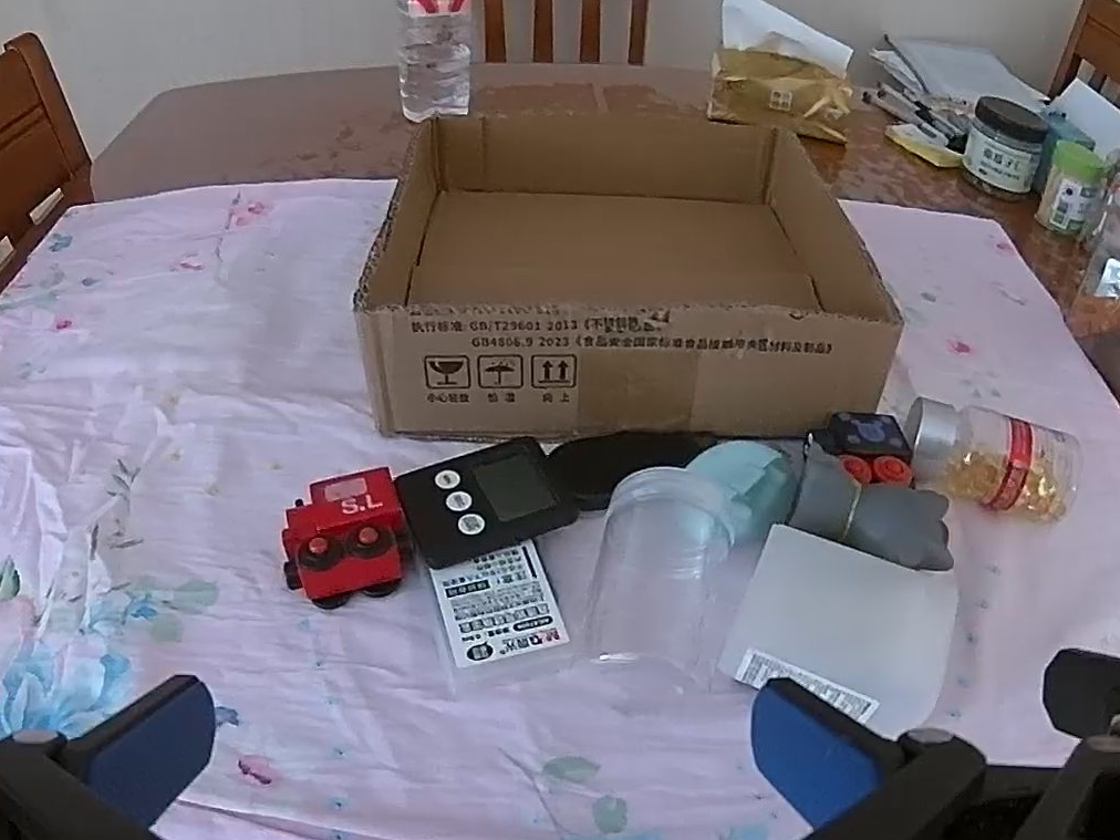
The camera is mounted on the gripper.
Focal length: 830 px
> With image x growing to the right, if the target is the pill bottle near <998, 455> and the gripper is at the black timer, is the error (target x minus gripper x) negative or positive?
Positive.
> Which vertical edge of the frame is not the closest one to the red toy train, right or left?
Right.
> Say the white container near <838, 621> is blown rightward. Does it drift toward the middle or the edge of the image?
The edge.
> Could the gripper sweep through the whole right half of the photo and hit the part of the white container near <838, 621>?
Yes.
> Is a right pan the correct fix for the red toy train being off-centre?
No.
